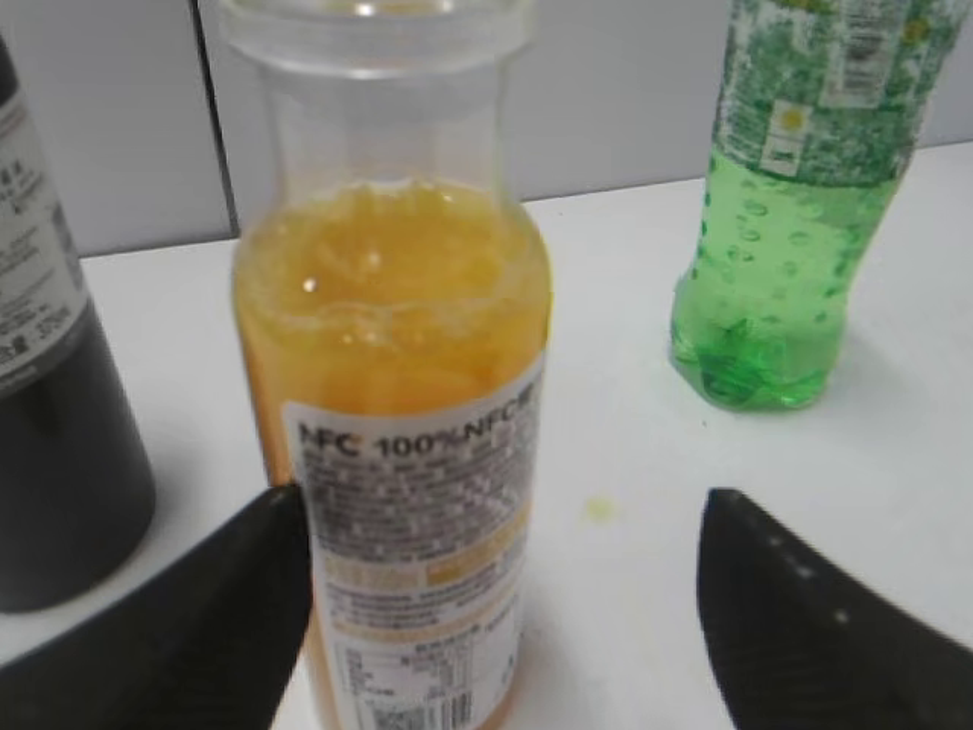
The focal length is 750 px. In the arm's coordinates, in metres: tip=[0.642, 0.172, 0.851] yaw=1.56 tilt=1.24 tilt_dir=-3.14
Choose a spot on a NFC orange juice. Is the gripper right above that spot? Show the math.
NFC orange juice: at (397, 457)
Spot straight below the gripper: (502, 630)
Error right in the image ≈ -0.015 m
Error up in the image ≈ 0.001 m
Image right, in the arm's axes = (cos(yaw), sin(yaw)) = (cos(1.56), sin(1.56)) = (0.011, 1.000)
Image up, in the arm's axes = (-sin(yaw), cos(yaw)) = (-1.000, 0.011)
Move = error right × image right + error up × image up = -0.015 × (0.011, 1.000) + 0.001 × (-1.000, 0.011) = (-0.001, -0.015) m
Target = tip + move = (0.642, 0.172) + (-0.001, -0.015) = (0.641, 0.157) m
Length of the move = √((-0.001)² + (-0.015)²) = 0.015 m
Lined up (within 0.02 m)? 0.015 < 0.02, so yes
